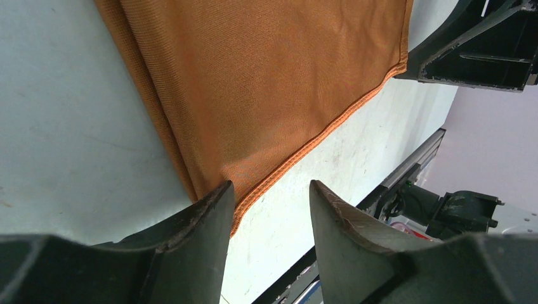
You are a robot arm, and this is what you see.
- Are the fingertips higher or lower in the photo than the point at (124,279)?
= higher
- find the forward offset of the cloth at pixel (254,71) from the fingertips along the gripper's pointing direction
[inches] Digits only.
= 1.3
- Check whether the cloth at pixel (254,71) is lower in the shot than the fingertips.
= no
